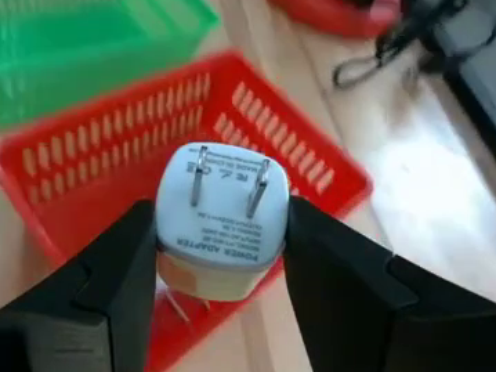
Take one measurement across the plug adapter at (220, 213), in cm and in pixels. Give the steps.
Real span ≈ 3.8 cm
Edge pixels: (213, 300), (227, 145)
Apparent span = sqrt((227 - 213)^2 + (300 - 145)^2) = 156 px
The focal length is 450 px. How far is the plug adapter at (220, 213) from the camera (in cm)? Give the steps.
Depth = focal length * real span / apparent span = 450 * 3.8 / 156 = 11.0 cm
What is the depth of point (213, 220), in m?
0.100
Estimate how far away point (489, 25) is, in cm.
241.4
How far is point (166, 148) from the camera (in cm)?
27.3
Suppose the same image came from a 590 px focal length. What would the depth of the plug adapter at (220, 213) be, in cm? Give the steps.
Depth = focal length * real span / apparent span = 590 * 3.8 / 156 = 14.4 cm
